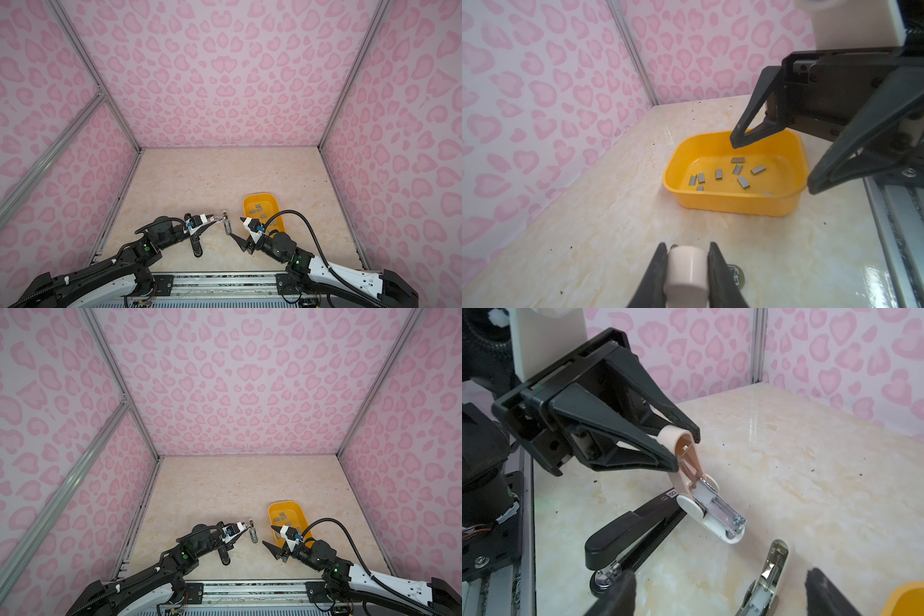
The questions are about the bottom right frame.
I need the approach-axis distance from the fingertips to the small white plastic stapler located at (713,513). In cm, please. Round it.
approx. 9 cm
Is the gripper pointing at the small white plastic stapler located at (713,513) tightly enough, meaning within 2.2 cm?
no
